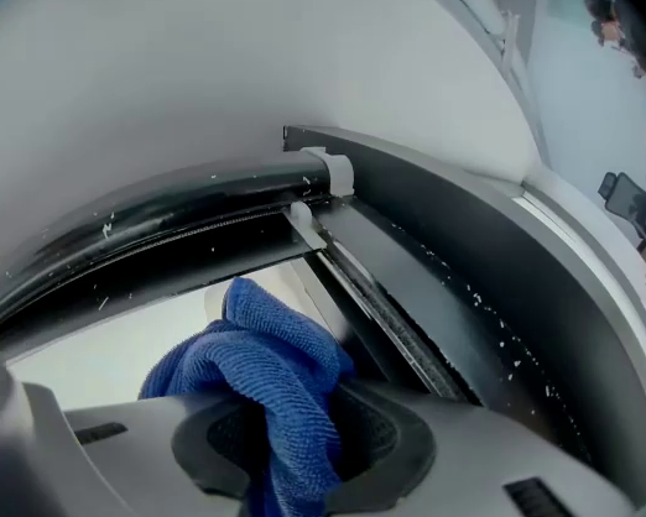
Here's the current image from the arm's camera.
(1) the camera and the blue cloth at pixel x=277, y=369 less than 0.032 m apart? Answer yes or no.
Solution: No.
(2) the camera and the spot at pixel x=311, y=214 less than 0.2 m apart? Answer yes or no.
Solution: Yes.
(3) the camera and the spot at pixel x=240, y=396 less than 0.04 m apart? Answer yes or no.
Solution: No.
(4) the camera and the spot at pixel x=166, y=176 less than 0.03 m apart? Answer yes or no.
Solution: No.
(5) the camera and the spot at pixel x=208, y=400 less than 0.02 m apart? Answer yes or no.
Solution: No.
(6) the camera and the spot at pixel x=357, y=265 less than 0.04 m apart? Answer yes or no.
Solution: No.
